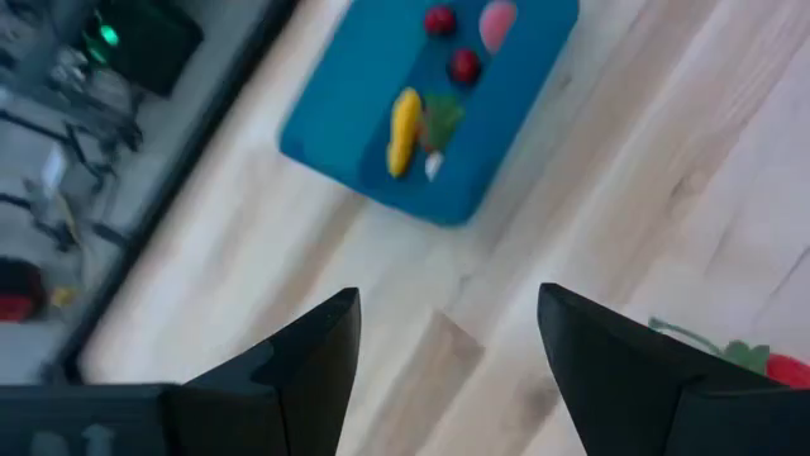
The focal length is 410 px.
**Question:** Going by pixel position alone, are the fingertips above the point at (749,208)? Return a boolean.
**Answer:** False.

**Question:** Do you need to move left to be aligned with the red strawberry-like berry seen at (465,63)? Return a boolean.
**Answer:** False

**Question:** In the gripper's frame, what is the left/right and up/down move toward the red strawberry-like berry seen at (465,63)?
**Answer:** Right 2.6 centimeters, then up 6.7 centimeters.

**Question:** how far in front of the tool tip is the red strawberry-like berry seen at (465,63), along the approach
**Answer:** Approximately 19.4 centimeters.

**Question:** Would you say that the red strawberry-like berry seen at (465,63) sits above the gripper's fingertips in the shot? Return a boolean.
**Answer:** True.

